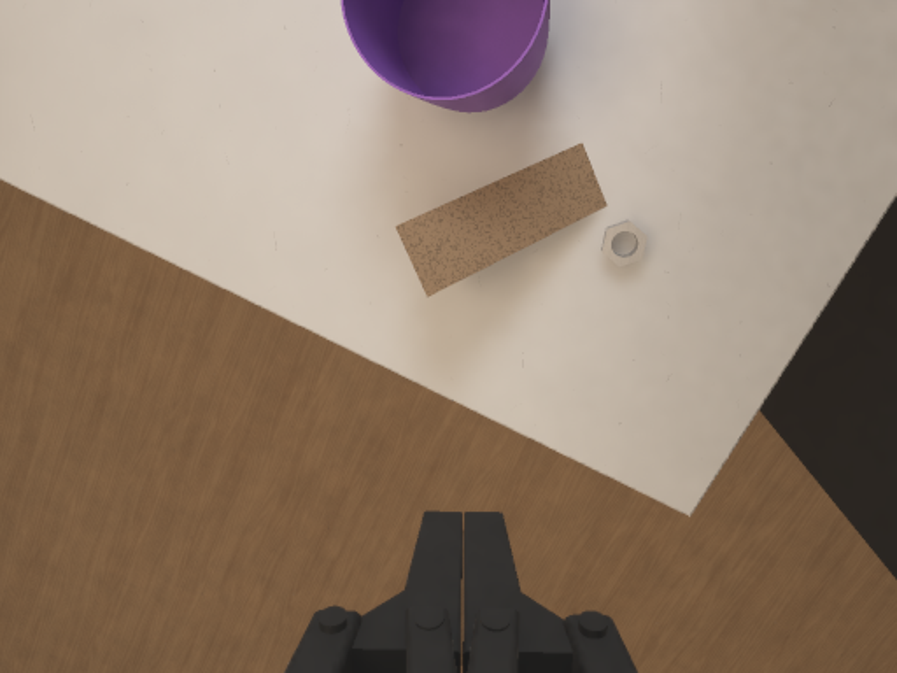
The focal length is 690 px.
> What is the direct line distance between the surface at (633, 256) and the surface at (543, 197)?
7.0 centimetres
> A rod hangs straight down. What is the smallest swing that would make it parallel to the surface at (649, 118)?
90°
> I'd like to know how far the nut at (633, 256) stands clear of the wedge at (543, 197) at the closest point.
1.2 centimetres
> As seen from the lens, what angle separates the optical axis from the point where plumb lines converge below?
17°
